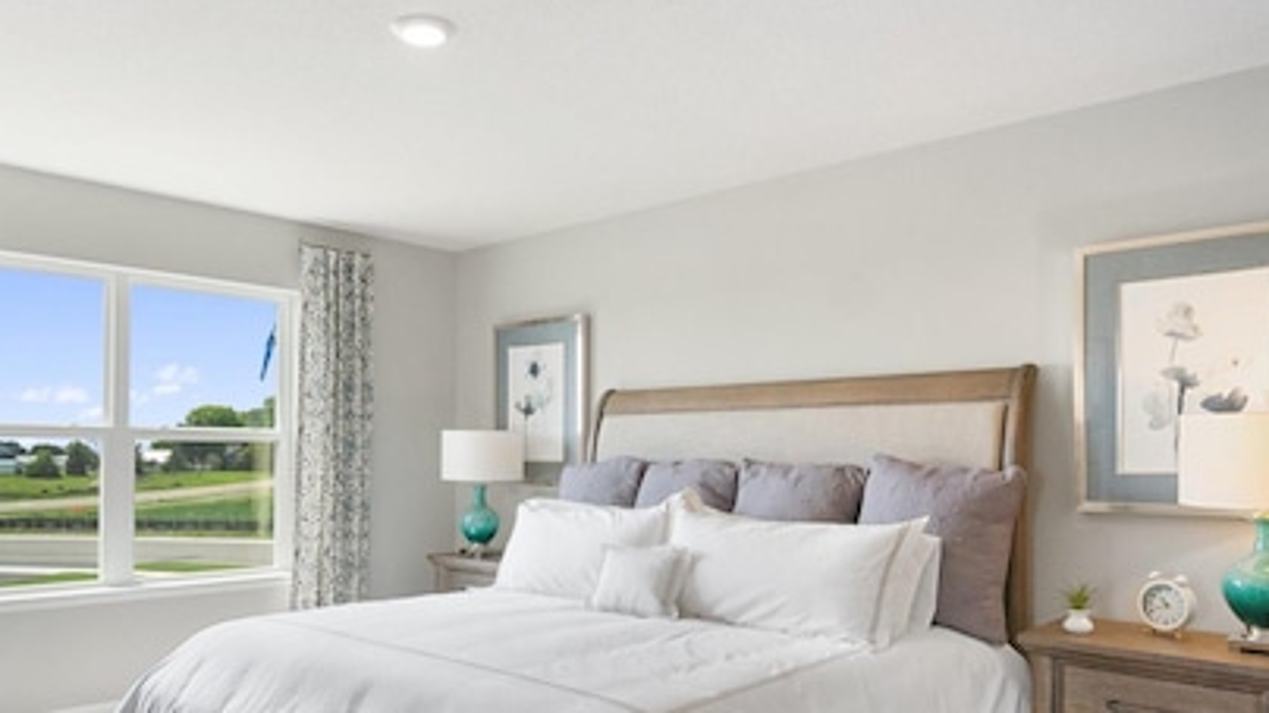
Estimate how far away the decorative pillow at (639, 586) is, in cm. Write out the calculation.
Edges: (595, 581), (685, 581)
Physical size ≈ 31.6 cm
Size in pixels = 685 − 595 = 90 px
Focal length ≈ 960 px
Depth = focal length × physical size / size in pixels = 960 × 31.6 / 90 = 337.1 cm
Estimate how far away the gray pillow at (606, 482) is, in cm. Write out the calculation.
Edges: (559, 479), (640, 483)
Physical size ≈ 37.8 cm
Size in pixels = √((640 − 559)² + (483 − 479)²) = 81 px
Depth = focal length × physical size / size in pixels = 960 × 37.8 / 81 = 448.0 cm
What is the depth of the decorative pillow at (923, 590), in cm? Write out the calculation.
Edges: (935, 535), (917, 633)
Physical size ≈ 32.7 cm
Size in pixels = √((935 − 917)² + (633 − 535)²) = 100 px
Depth = focal length × physical size / size in pixels = 960 × 32.7 / 100 = 313.9 cm
